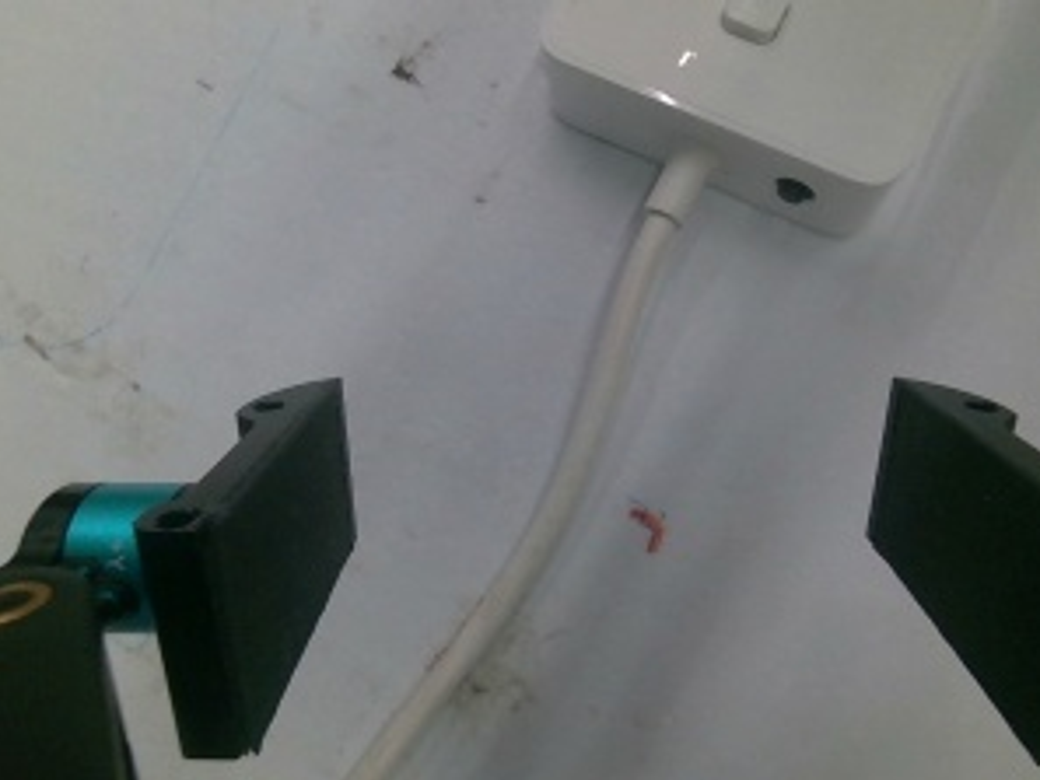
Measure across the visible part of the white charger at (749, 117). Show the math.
True span: about 8.4 cm
Endpoints: (562, 117), (936, 117)
Apparent span = 936 - 562 = 374 px
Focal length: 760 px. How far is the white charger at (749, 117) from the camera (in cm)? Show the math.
Depth = focal length * true span / apparent span = 760 * 8.4 / 374 = 17.1 cm
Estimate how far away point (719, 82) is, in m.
0.161
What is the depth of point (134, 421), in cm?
20.2
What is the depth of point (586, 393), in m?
0.185
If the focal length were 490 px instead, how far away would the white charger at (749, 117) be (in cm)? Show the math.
Depth = focal length * true span / apparent span = 490 * 8.4 / 374 = 11.0 cm
